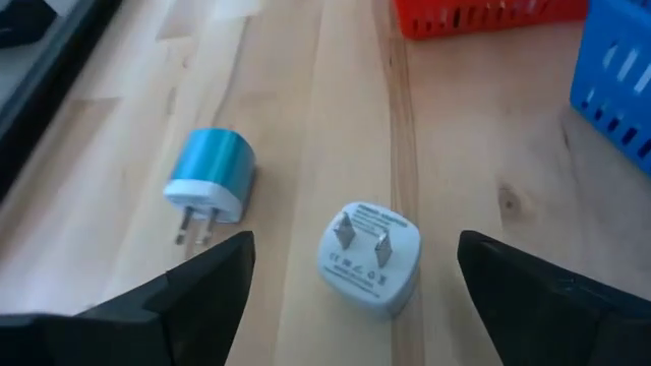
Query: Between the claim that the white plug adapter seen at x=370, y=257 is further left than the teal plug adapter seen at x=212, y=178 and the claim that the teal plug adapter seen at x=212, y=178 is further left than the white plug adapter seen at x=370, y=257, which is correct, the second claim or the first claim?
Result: The second claim
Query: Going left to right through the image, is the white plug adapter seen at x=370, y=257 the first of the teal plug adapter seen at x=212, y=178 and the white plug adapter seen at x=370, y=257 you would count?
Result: No
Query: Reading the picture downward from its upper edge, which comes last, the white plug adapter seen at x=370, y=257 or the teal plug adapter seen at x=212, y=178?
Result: The white plug adapter
